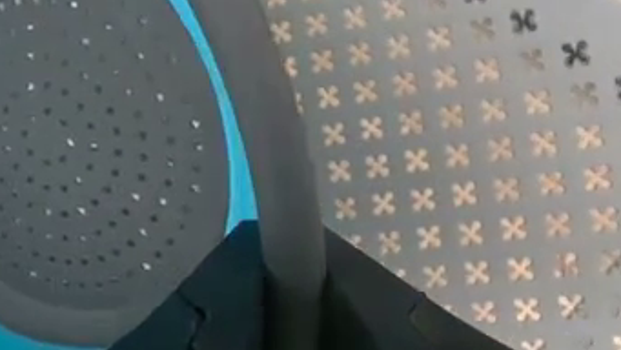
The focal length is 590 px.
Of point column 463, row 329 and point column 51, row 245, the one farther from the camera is point column 51, row 245.
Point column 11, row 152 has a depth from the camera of 0.153 metres.
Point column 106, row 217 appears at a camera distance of 0.153 metres.
